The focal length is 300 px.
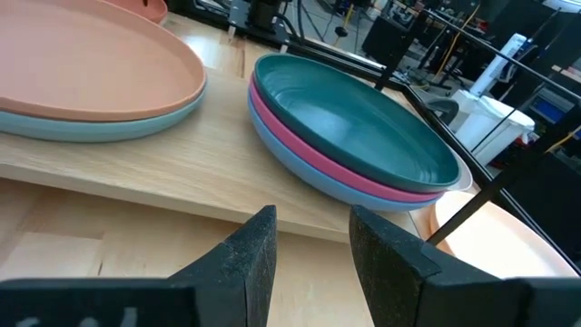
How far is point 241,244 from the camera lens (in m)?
0.073

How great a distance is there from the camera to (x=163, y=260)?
19.3 cm

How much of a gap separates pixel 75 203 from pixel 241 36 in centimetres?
44.6

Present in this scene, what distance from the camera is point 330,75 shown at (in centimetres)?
33.0

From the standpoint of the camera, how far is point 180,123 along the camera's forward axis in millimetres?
235

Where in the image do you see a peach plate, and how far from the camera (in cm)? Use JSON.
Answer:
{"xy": [91, 59], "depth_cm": 25.3}

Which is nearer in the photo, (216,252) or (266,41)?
(216,252)

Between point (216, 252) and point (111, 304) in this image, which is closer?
point (111, 304)

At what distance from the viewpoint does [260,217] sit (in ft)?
0.303

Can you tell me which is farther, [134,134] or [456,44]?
[456,44]

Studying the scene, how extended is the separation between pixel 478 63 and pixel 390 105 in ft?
13.321

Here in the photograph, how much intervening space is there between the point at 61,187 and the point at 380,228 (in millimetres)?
179

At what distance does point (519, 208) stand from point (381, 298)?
0.447 metres

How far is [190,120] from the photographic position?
24.3cm

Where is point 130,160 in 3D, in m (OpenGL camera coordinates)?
(-0.102, 0.003, -0.188)

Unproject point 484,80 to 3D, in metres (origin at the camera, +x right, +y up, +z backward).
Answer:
(2.251, 0.974, -3.348)

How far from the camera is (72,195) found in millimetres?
204

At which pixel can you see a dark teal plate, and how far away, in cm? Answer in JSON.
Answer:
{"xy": [353, 118], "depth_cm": 31.9}

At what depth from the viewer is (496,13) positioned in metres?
3.069
